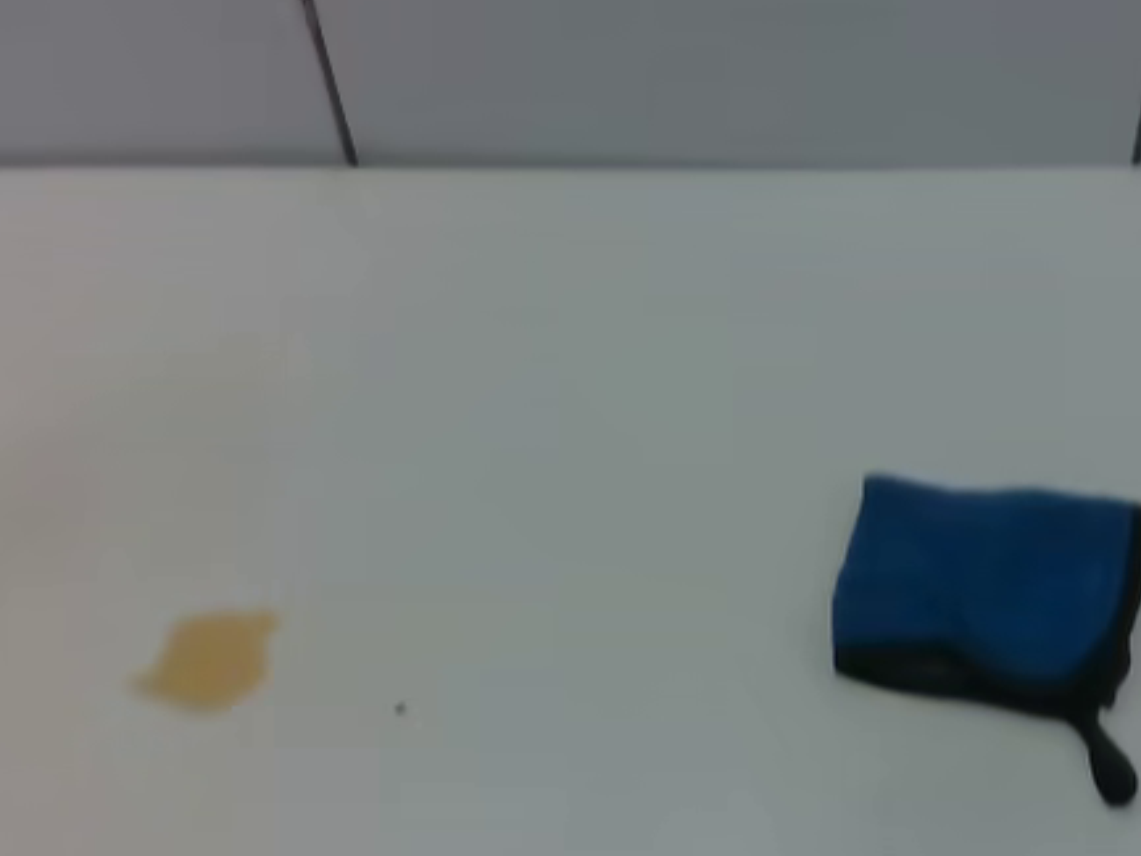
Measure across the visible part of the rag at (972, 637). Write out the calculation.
Real size ~ 11.4 cm
Endpoints: (831, 625), (1128, 651)
Size in the image = sqrt((1128 - 831)**2 + (651 - 625)**2) = 298 px
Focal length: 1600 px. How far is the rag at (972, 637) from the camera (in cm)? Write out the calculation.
Depth = focal length * real size / size in the image = 1600 * 11.4 / 298 = 61.2 cm
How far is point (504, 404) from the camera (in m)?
0.736
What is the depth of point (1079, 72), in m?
0.774
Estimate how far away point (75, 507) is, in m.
0.711
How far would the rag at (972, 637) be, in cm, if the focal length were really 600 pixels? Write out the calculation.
Depth = focal length * real size / size in the image = 600 * 11.4 / 298 = 23.0 cm
